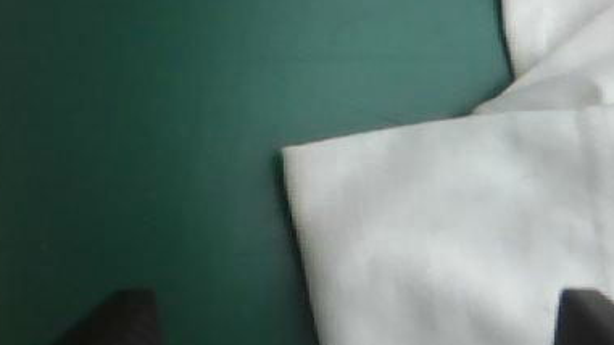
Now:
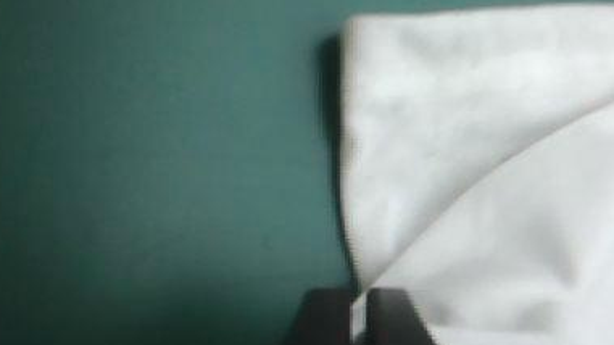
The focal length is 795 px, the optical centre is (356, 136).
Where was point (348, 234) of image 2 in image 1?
[507, 31]
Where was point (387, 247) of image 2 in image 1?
[541, 46]
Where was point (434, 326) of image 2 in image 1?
[579, 109]
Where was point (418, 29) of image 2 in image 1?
out of view
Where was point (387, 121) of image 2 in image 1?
out of view
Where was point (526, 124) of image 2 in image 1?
out of view
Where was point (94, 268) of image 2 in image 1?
[308, 34]
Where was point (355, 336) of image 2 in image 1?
on the gripper
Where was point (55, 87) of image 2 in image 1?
out of view
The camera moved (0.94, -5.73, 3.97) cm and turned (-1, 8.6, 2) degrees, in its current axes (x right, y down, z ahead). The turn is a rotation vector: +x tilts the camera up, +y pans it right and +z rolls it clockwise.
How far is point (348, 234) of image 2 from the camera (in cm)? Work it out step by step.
Match in image 1: (507, 31)
Lens distortion: small
With the camera's turn undone = (507, 31) rotated by (1, -8.6, -2) degrees = (382, 16)
Shift in y = 16 - 234 = -218 px
Pixels from centre = 16 - 136 = -120 px
Depth = (focal length × move down - pixels from centre × move ahead) / shift = (795 × (-5.73) - (-120) × 3.97) / (-218) = (-4555.35 - (-476.4)) / (-218) = -4078.95 / (-218) = 18.7 cm
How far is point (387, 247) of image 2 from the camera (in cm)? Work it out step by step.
Match in image 1: (541, 46)
Lens distortion: small
With the camera's turn undone = (541, 46) rotated by (1, -8.6, -2) degrees = (415, 30)
Shift in y = 30 - 247 = -217 px
Pixels from centre = 30 - 136 = -106 px
Depth = (focal length × move down - pixels from centre × move ahead) / shift = (795 × (-5.73) - (-106) × 3.97) / (-217) = (-4555.35 - (-420.82)) / (-217) = -4134.53 / (-217) = 19.1 cm
